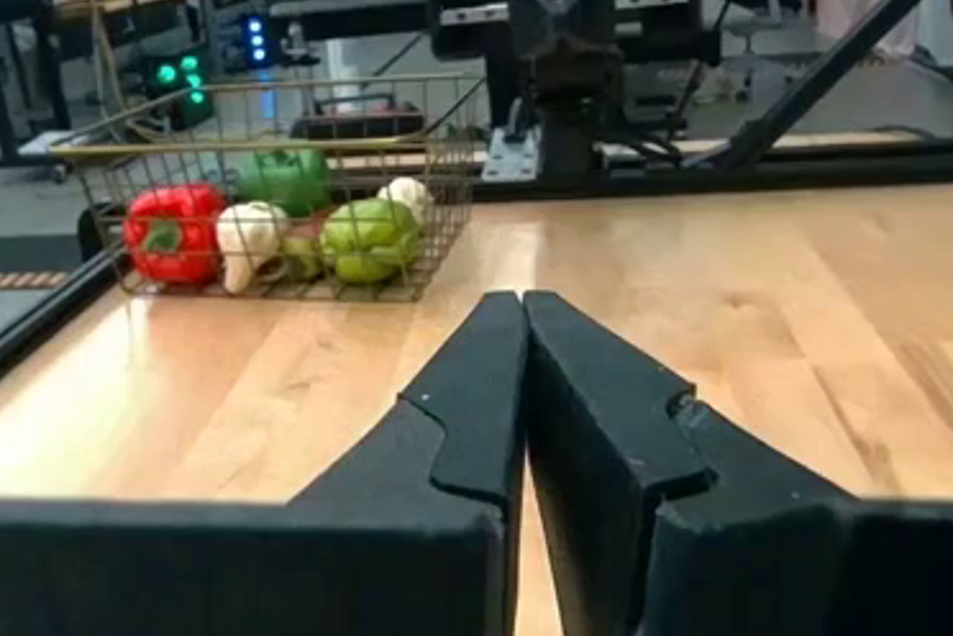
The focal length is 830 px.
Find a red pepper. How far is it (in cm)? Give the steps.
Location: (172, 211)
Opposite edges: (169, 280), (176, 188)
Apparent span = √((176 − 169)² + (280 − 188)²) = 92 px
True span ≈ 7.0 cm
Distance from the camera = focal length × true span / apparent span = 830 × 7.0 / 92 = 63.2 cm
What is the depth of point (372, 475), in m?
0.062
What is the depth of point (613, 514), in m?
0.071
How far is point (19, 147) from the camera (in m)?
4.706
